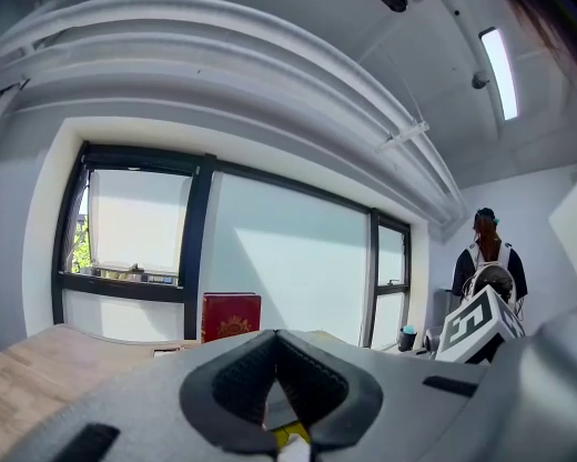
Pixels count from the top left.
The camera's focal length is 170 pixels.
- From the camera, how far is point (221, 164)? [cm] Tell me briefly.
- From where the picture was taken, point (221, 164) is about 108.4 centimetres away.
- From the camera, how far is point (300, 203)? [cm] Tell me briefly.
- The camera is separated from point (300, 203) by 139.7 centimetres.
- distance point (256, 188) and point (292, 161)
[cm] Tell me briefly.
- Going straight from point (256, 188) to point (292, 161) covers 33.2 centimetres.
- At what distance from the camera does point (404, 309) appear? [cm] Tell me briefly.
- The distance between the lens and point (404, 309) is 196.4 centimetres.
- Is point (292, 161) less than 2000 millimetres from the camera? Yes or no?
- Yes.
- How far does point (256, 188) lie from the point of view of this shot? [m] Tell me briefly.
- From the viewpoint of this photo, point (256, 188) is 1.237 metres away.
